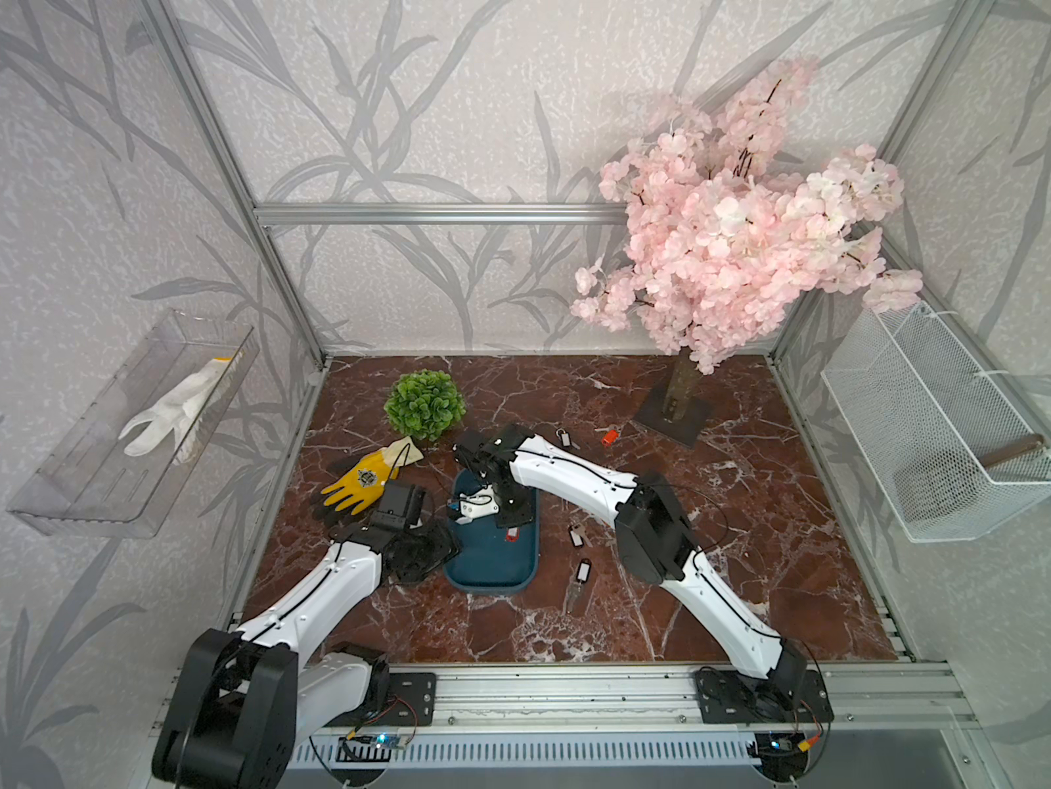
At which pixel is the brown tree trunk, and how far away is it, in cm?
(674, 406), 105.4 cm
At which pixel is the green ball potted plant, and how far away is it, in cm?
(426, 404), 95.7 cm
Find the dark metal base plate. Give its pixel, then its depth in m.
(688, 429), 1.084 m
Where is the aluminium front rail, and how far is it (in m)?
(481, 703), 0.760 m
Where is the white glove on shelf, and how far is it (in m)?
(182, 413), 0.646 m
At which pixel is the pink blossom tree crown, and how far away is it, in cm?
(709, 271), 67.0 cm
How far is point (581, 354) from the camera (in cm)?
125.6
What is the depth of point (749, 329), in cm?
73.8
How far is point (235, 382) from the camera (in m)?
0.740
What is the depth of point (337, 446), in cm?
105.6
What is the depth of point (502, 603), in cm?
84.9
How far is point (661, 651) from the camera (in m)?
0.799
